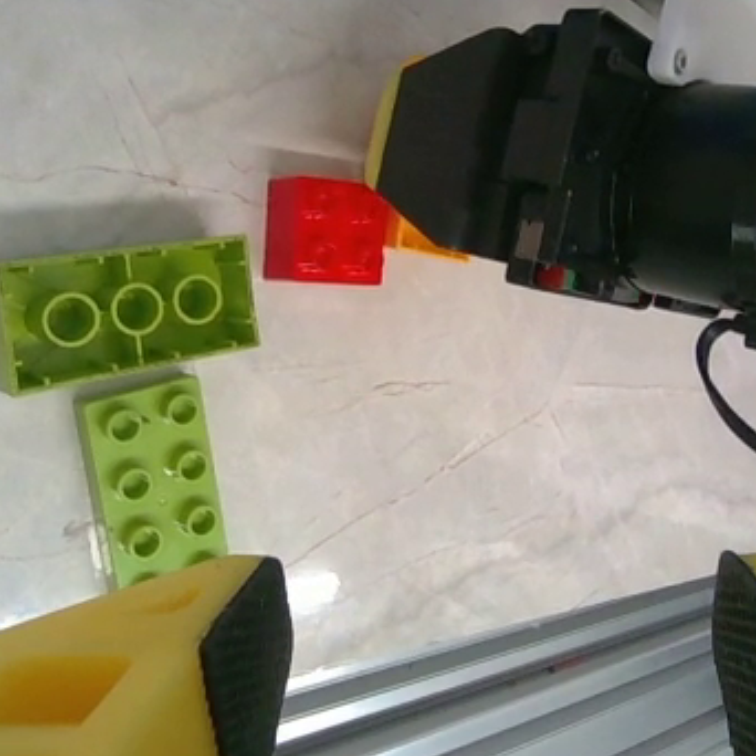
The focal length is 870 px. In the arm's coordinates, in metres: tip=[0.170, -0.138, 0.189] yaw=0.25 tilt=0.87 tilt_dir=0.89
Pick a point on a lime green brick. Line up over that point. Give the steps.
Lime green brick: pixel (127, 315)
Spot straight below the gripper: (24, 421)
Gap right in the image ≈ 0.018 m
Gap up in the image ≈ 0.027 m
Image right, in the arm's axes = (cos(yaw), sin(yaw)) = (cos(0.25), sin(0.25)) = (0.969, 0.247)
Image up, in the arm's axes = (-sin(yaw), cos(yaw)) = (-0.247, 0.969)
Move = gap right × image right + gap up × image up = 0.018 × (0.969, 0.247) + 0.027 × (-0.247, 0.969) = (0.011, 0.031) m
Goal = tip + move = (0.170, -0.138) + (0.011, 0.031) = (0.181, -0.107) m
Distance to move = √(0.011² + 0.031²) = 0.033 m
Lined up to begin with (within 0.02 m)? 0.033 ≥ 0.02, so no
